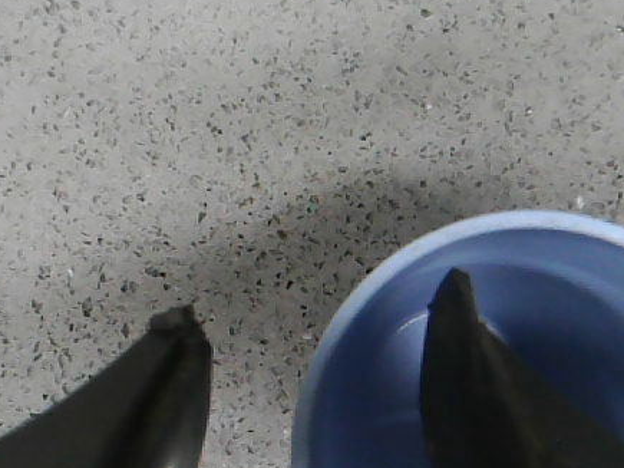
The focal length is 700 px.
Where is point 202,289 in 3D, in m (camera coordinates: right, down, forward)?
(-0.034, 0.017, 0.223)

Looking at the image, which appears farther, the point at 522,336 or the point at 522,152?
the point at 522,152

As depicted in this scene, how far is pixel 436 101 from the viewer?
0.226 metres

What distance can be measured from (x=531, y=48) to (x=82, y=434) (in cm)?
19.4

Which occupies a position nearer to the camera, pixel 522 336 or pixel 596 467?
pixel 596 467

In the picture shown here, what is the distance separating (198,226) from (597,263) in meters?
0.131

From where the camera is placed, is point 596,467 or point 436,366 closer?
point 596,467

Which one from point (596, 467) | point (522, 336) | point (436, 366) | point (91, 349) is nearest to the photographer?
point (596, 467)

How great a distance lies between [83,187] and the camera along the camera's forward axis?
229 mm

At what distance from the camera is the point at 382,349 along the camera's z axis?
192 mm

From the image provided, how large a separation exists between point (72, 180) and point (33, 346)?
0.175ft

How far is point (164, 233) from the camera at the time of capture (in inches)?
8.89

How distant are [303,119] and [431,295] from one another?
0.078 meters

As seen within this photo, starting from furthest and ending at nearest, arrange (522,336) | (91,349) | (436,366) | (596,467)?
(91,349)
(522,336)
(436,366)
(596,467)

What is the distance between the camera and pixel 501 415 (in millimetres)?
93

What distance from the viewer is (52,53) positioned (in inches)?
9.30

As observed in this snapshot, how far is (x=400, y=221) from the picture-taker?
0.728ft

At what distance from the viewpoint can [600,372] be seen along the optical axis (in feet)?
0.505

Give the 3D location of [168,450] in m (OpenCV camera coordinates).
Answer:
(-0.020, 0.030, 0.100)

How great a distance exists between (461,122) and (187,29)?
3.79 inches

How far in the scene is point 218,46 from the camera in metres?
0.233

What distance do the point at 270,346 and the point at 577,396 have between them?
0.303ft

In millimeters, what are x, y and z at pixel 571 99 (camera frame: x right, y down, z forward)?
(84, -43, 224)
